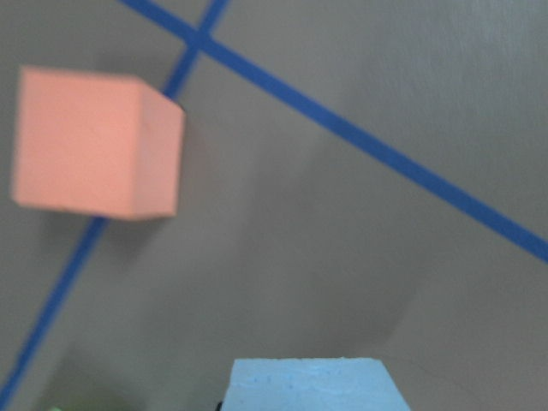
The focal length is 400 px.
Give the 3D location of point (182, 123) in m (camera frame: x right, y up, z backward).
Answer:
(-0.055, 0.049, -0.238)

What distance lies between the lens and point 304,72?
232 millimetres

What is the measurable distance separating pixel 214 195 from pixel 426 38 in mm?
152

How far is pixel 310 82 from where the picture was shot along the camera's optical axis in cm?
23.1

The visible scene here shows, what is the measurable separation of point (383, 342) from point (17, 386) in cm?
23.8

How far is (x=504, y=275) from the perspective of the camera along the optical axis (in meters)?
0.221

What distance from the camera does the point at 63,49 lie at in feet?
0.816

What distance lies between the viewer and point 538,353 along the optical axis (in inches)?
8.70

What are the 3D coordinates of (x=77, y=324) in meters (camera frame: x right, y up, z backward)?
(-0.126, -0.077, -0.253)

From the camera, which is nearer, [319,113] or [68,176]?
[68,176]

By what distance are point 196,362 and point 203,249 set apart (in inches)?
2.78

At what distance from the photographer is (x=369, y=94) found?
0.227 m

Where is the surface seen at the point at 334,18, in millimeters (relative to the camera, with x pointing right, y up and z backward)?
(35, 107, -228)

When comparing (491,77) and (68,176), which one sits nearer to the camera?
(68,176)

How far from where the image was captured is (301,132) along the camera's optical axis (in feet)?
0.763

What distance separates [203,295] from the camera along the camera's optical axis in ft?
0.796

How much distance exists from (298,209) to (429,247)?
0.078 m

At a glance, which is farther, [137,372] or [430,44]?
[137,372]

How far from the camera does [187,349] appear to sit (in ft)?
0.804

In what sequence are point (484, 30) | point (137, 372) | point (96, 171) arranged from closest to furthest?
point (96, 171), point (484, 30), point (137, 372)

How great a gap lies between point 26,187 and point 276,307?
0.148 metres

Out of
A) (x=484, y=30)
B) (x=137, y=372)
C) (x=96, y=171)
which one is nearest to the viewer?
(x=96, y=171)

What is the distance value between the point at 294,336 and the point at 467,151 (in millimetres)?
147
